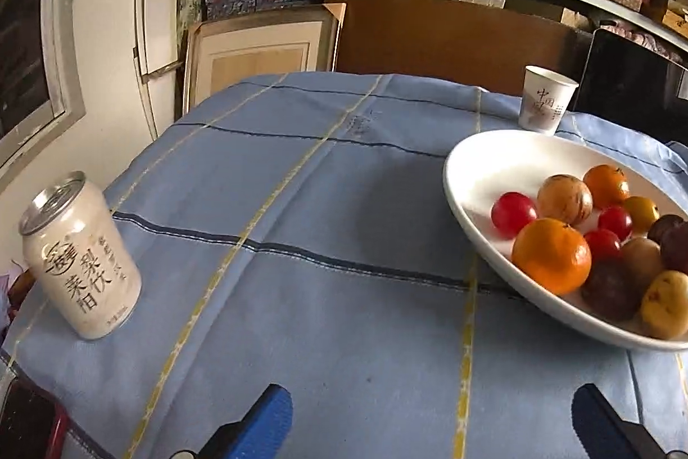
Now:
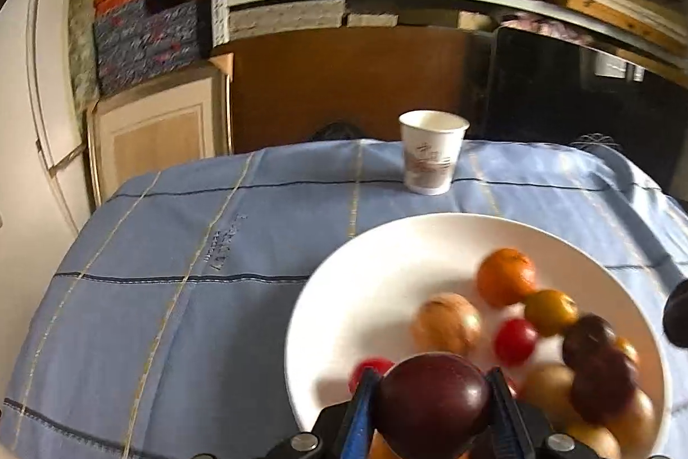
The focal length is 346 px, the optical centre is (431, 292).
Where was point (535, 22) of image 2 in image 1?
[631, 31]
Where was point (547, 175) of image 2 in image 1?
[632, 150]
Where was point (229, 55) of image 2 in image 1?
[342, 5]
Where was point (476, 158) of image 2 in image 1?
[576, 121]
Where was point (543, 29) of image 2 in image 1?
[637, 39]
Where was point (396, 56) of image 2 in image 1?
[500, 37]
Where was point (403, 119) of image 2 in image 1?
[528, 68]
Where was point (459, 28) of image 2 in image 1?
[561, 23]
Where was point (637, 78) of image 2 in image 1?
out of view
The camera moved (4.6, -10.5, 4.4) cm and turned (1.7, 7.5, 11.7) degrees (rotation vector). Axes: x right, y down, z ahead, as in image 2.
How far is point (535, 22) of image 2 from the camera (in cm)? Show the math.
Match in image 1: (631, 31)
Lens distortion: too large to triangulate
Depth: about 93.5 cm
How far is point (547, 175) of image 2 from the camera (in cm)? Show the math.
Match in image 1: (632, 150)
Lens distortion: too large to triangulate
Depth: about 46.1 cm
